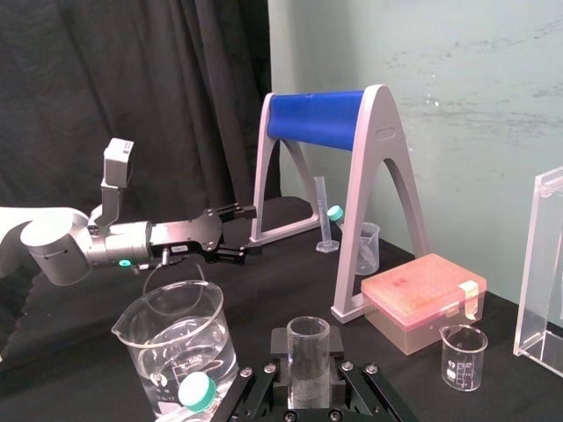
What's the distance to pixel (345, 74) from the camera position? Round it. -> 40 in.
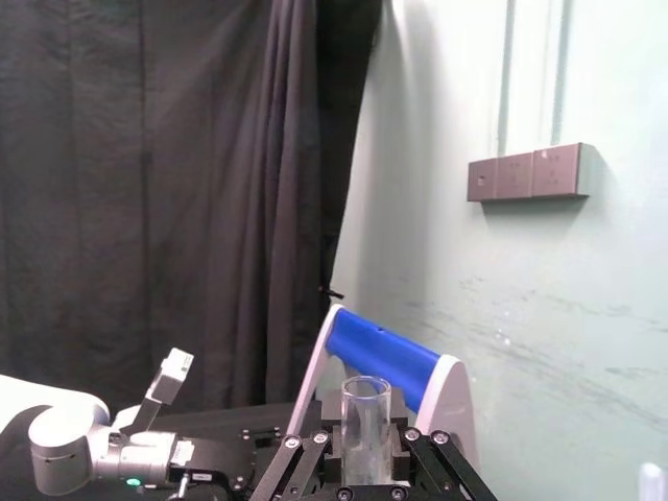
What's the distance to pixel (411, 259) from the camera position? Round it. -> 45 in.
